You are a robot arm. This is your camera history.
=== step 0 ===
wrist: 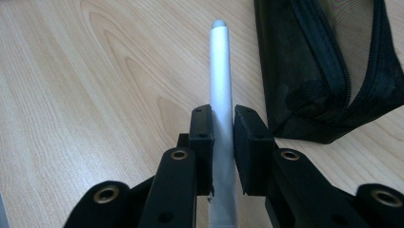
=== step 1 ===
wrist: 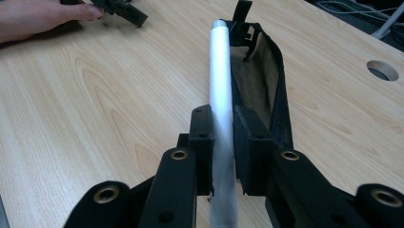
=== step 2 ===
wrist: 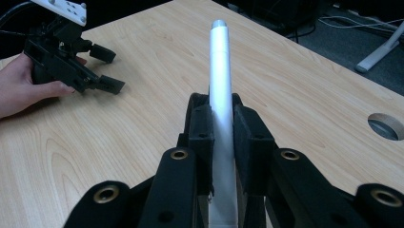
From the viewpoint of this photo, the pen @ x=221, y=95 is 0.113 m away.
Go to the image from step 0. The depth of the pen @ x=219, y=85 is 0.114 m.
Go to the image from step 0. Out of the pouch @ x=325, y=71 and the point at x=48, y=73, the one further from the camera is the point at x=48, y=73.
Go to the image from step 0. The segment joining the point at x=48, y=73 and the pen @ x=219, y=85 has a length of 0.171 m.
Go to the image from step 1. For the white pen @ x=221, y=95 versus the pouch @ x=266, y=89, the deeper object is the pouch.
